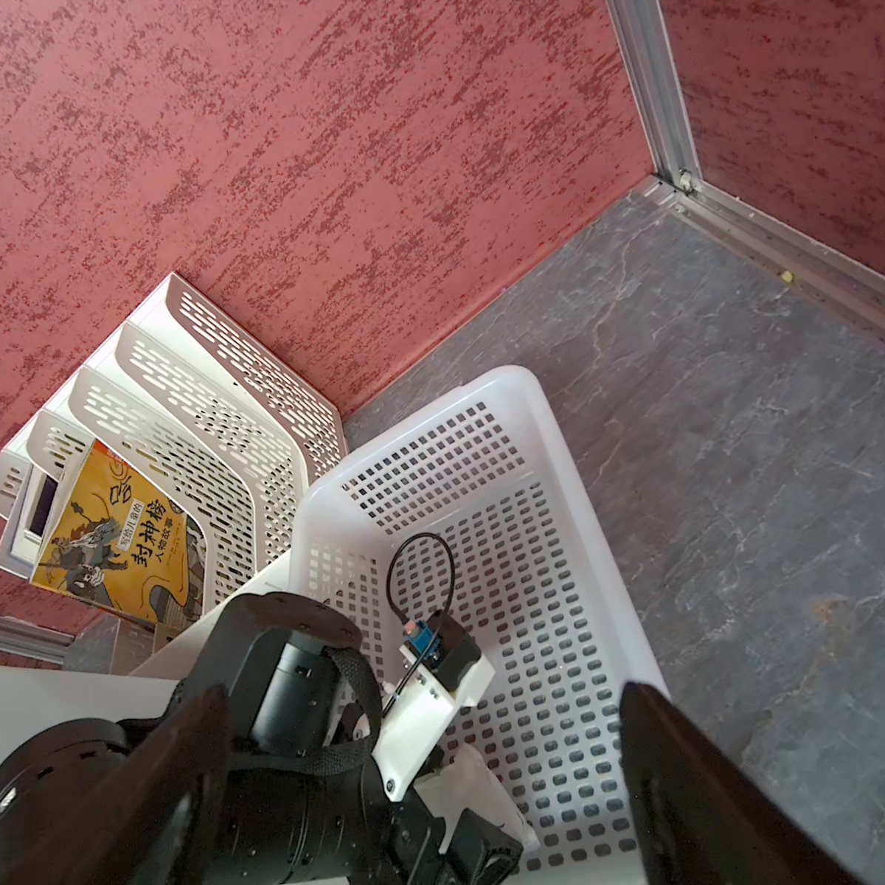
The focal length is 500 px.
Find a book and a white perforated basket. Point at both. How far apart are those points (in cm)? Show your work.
Book: at (118, 551), depth ≈ 52.5 cm
White perforated basket: at (467, 474), depth ≈ 48.1 cm
Offset in the image plane ≈ 37.3 cm
Depth offset = 52.5 − 48.1 = 4.4 cm
Distance = √(offset in the image plane² + depth offset²) = √(37.3² + 4.4²) = 37.6 cm
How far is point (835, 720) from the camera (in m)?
0.28
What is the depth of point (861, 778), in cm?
26.3
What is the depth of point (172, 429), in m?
0.65
